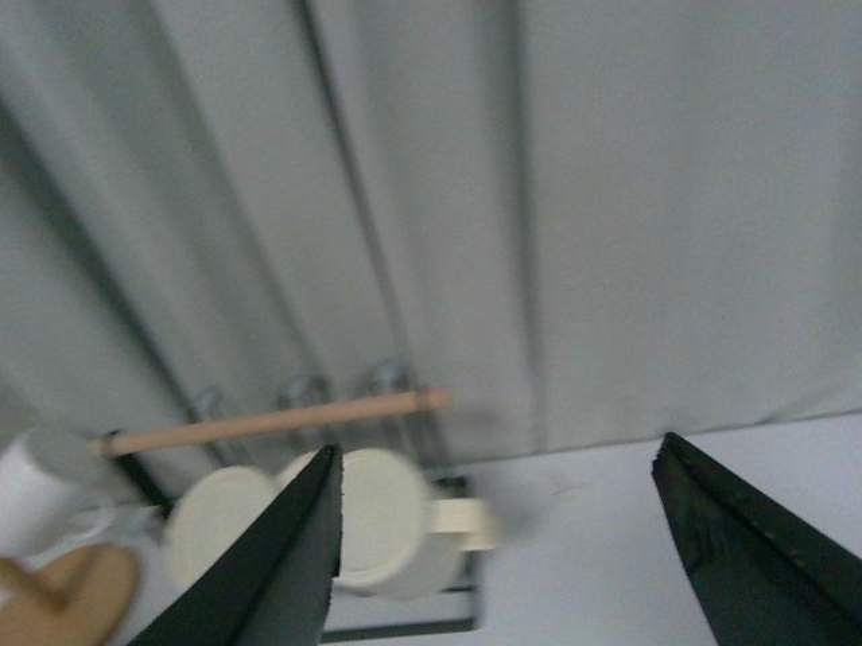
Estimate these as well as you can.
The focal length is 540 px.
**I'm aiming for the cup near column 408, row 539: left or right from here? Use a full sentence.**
Aligning the TCP with the cup near column 408, row 539 requires a shift to the left.

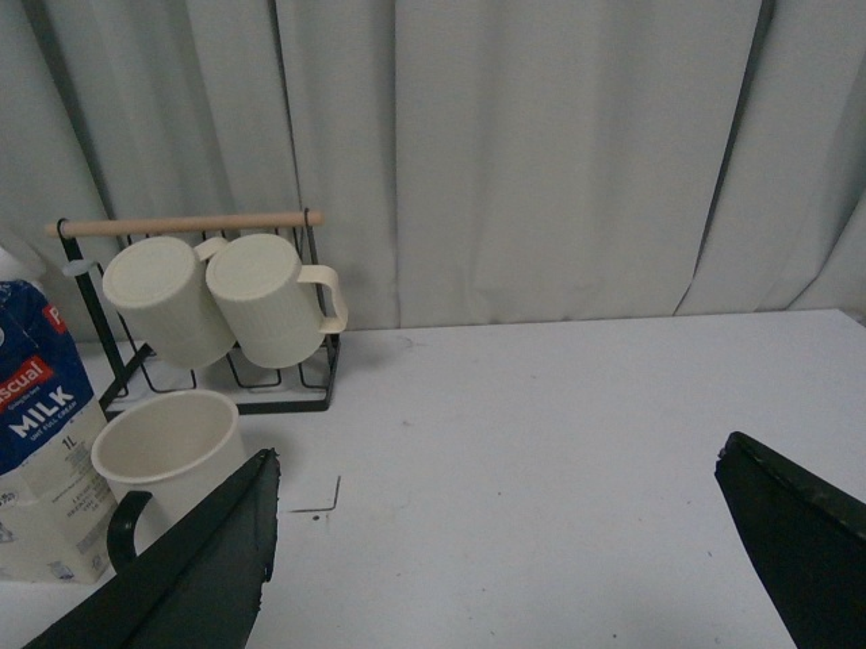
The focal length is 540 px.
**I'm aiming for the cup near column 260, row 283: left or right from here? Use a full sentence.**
Aligning the TCP with the cup near column 260, row 283 requires a shift to the left.

